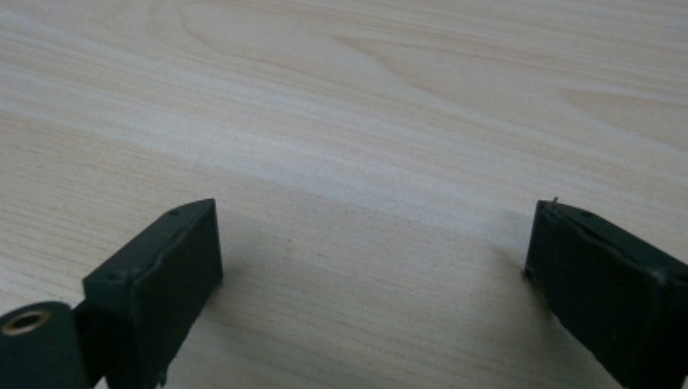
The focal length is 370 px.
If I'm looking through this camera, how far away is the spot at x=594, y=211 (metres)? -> Roughly 0.108 metres.
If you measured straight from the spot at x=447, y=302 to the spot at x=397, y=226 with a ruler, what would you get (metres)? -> The distance is about 0.025 metres.
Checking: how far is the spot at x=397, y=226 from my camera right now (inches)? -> I'd estimate 4.2 inches.
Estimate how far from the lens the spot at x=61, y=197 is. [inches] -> It's roughly 4.4 inches from the lens.
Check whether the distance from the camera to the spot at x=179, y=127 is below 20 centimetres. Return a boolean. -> true
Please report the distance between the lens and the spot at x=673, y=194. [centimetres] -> 11.1 centimetres.
